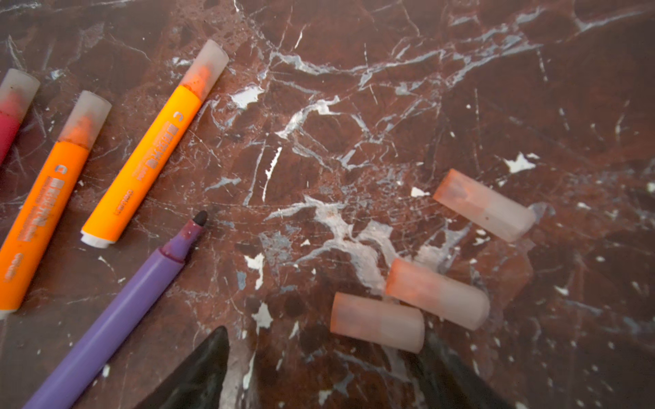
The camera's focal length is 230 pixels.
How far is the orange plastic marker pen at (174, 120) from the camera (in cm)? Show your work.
Physical span ≈ 13.3 cm
Edges: (91, 245), (222, 50)
Apparent span = √((222 - 91)² + (245 - 50)²) = 235 px
Distance from the camera = focal length · physical span / apparent span = 230 · 13.3 / 235 = 13.0 cm
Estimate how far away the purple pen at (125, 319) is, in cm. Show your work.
Physical span ≈ 1.5 cm
Edges: (109, 305), (134, 327)
Apparent span = √((134 - 109)² + (327 - 305)²) = 33 px
Distance from the camera = focal length · physical span / apparent span = 230 · 1.5 / 33 = 10.5 cm
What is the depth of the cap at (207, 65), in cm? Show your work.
Physical span ≈ 3.5 cm
Edges: (191, 91), (220, 47)
Apparent span = √((220 - 191)² + (91 - 47)²) = 53 px
Distance from the camera = focal length · physical span / apparent span = 230 · 3.5 / 53 = 15.2 cm
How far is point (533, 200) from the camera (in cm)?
10.7
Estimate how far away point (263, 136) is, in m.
0.139
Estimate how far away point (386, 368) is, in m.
0.097
